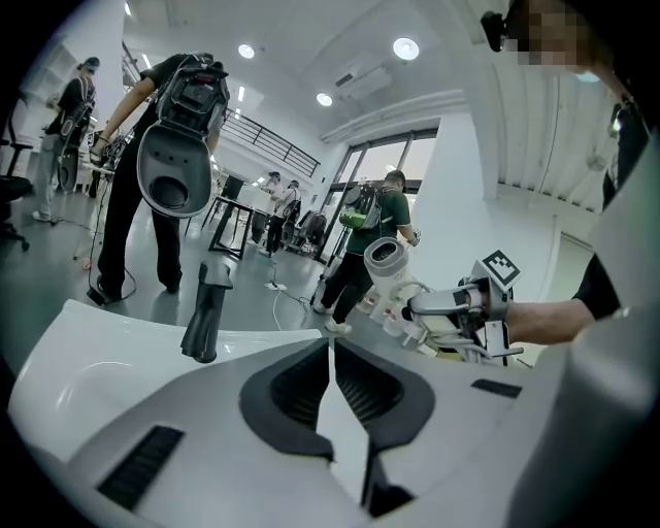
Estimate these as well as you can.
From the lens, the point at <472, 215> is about 6.0 feet away.
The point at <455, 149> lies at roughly 6.8 feet from the camera.
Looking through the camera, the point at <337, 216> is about 14.9 feet away.
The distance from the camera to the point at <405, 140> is 10.9 feet.
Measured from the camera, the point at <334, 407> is 0.8 feet away.
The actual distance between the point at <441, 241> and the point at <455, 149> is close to 6.3 feet.
